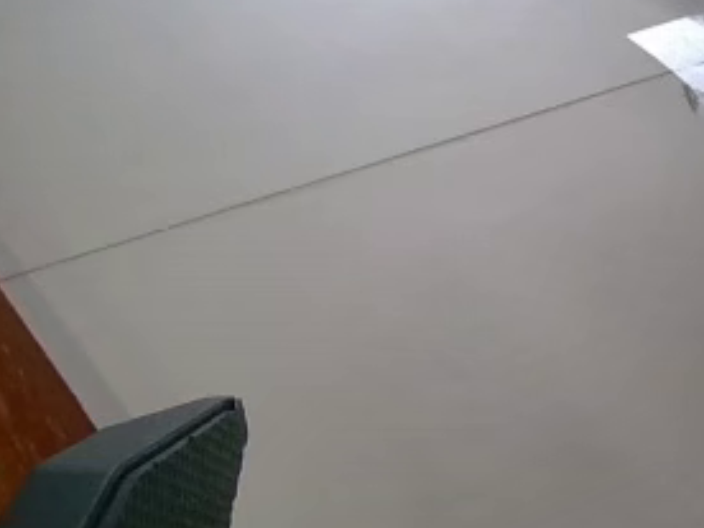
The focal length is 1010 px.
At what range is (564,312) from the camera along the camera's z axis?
0.223 meters

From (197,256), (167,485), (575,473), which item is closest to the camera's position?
(167,485)

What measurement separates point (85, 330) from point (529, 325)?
4.03 inches

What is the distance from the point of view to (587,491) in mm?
186

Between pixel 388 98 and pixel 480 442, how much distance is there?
0.424ft

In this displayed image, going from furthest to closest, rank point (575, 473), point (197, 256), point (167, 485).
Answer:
point (197, 256) → point (575, 473) → point (167, 485)

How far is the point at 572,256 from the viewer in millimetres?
237

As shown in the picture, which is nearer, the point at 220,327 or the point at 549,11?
the point at 220,327

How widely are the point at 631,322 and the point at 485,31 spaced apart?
13.3 cm

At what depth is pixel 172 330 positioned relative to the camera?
23.8 cm

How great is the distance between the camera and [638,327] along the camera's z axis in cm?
21.5

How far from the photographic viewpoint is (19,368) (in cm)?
22.6

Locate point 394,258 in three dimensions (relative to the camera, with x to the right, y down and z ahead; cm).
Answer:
(1.1, -0.1, 24.6)

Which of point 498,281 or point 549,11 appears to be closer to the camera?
point 498,281

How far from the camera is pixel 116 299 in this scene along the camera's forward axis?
248mm

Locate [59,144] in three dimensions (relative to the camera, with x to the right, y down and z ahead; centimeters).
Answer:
(-8.1, -3.3, 30.0)

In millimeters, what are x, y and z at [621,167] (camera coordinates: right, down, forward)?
(70, -25, 259)

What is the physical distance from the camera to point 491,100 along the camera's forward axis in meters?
0.290

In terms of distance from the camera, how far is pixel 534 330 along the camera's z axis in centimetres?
22.1

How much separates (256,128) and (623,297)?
0.399 feet

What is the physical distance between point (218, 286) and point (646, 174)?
111 millimetres

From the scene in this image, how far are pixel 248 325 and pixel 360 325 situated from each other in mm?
26
